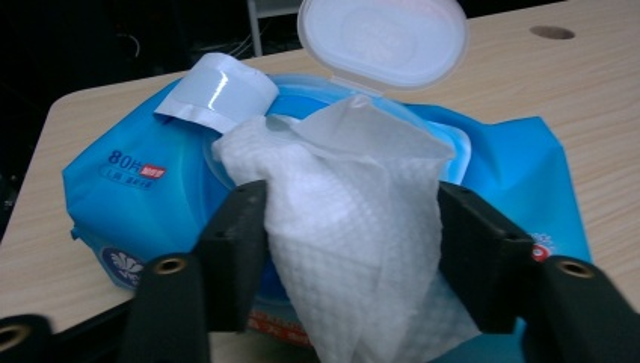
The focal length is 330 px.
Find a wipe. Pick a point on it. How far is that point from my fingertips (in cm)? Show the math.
Where the fingertips would meet: pixel (347, 203), depth ≈ 11.4 cm
Wipe: pixel (347, 164), depth ≈ 10.0 cm
Ahead = object depth − fingertip depth = 10.0 − 11.4 = -1.4 cm
Right of the fingertips ≈ -0.1 cm
Down from the fingertips ≈ -1.3 cm
Distance = √(ahead² + right² + down²) = √((-1.4)² + (-0.1)² + (-1.3)²) = 1.9 cm
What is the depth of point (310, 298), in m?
0.078
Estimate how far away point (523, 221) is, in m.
0.114
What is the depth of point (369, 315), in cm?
7.6
